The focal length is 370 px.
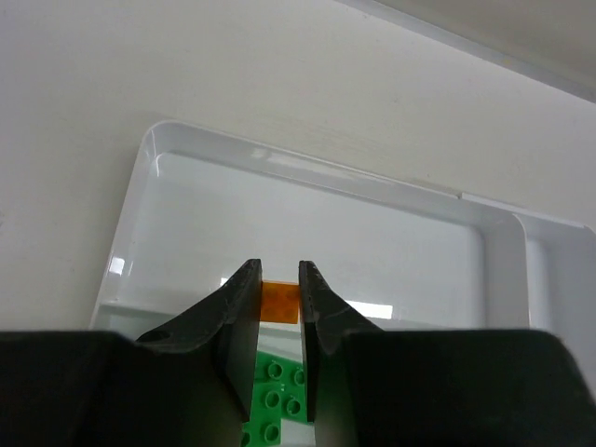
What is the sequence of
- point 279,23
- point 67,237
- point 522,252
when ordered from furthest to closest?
1. point 279,23
2. point 522,252
3. point 67,237

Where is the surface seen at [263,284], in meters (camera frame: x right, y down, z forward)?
(-0.014, 0.020, 0.134)

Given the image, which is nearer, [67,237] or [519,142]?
[67,237]

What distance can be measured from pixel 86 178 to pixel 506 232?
28.7cm

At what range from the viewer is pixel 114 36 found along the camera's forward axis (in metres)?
0.238

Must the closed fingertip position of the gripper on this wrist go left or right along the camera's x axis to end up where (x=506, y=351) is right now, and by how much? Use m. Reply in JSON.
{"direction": "right", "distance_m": 0.024}

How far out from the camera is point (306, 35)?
289 millimetres

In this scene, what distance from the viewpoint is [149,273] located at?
0.686 ft

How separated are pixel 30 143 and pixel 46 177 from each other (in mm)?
22

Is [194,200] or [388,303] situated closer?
[194,200]

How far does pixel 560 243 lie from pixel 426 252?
0.398 feet

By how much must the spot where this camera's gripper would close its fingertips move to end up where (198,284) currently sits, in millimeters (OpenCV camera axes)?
(-54, 17, 67)

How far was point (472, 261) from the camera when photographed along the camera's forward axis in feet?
0.927

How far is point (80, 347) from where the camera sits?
33 millimetres

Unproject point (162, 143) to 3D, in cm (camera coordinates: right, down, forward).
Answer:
(-8.2, -5.1, 21.7)

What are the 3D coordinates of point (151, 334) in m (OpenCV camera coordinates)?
(-0.030, 0.022, 0.074)

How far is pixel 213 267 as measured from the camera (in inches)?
8.71

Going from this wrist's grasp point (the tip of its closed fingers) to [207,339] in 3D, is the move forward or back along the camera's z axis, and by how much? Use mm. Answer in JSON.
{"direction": "back", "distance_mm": 80}

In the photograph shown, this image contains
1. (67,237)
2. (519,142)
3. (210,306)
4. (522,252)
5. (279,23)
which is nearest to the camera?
(210,306)

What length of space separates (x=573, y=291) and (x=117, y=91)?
363mm

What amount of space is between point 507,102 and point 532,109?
0.108 ft

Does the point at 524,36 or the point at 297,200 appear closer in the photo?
the point at 297,200

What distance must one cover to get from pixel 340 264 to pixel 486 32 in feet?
0.939

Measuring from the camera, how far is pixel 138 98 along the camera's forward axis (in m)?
0.234

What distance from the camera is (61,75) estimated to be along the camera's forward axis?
0.222 meters

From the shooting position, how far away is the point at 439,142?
30.7cm

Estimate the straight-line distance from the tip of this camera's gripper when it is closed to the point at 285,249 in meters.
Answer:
0.089
